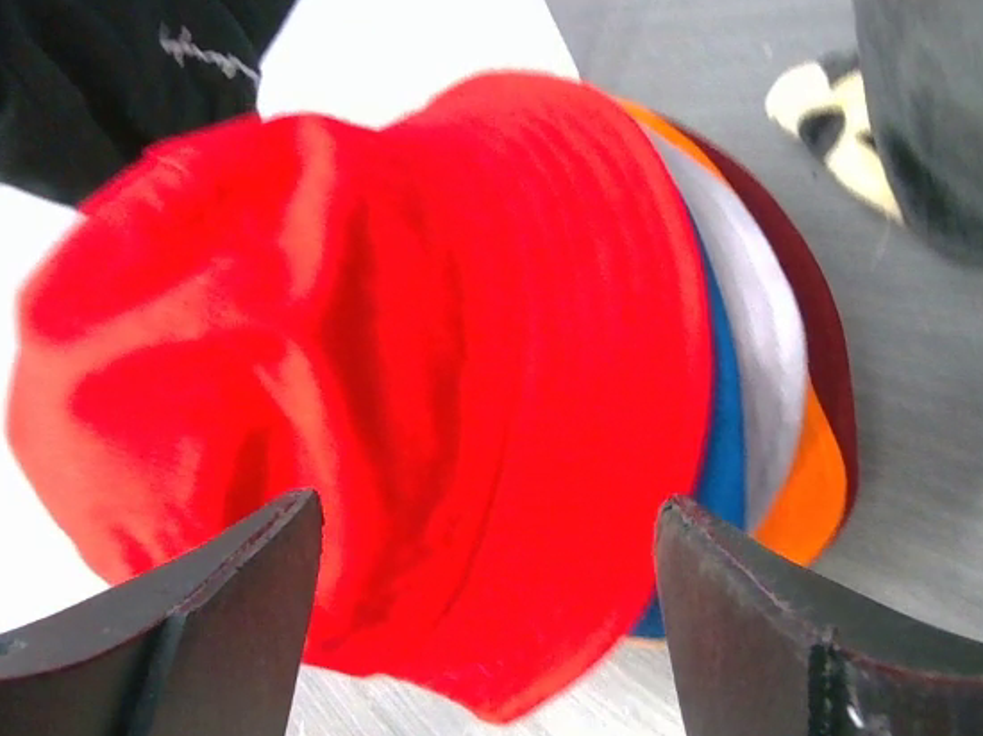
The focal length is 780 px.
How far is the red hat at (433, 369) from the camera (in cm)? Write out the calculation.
Actual span: about 17.7 cm
Edges: (55, 250), (701, 454)
Span in the image = sqrt((701 - 55)^2 + (454 - 250)^2) = 677 px
Depth = focal length * actual span / span in the image = 780 * 17.7 / 677 = 20.4 cm
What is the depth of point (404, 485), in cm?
19.6
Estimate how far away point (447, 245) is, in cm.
20.6
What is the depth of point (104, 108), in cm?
35.4
